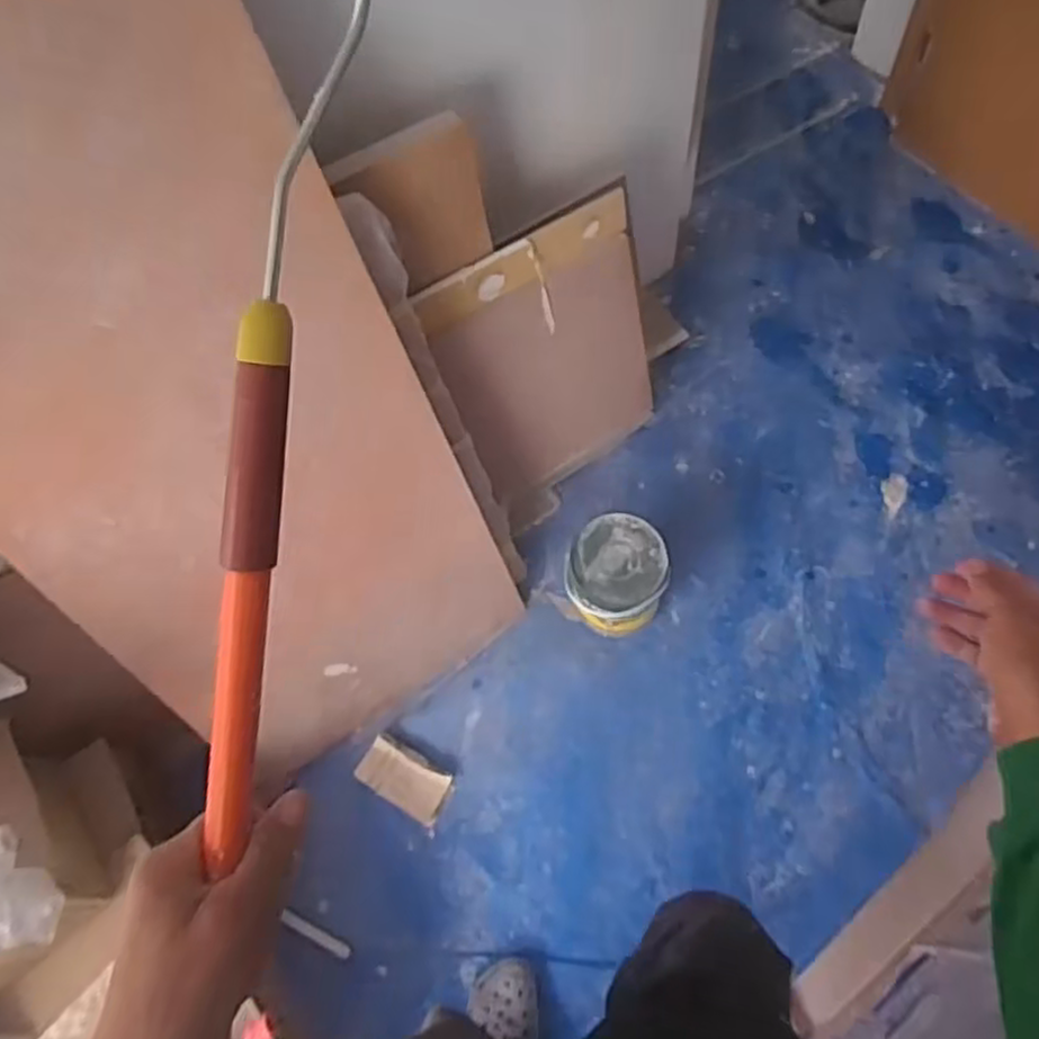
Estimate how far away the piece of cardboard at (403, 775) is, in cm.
133.5
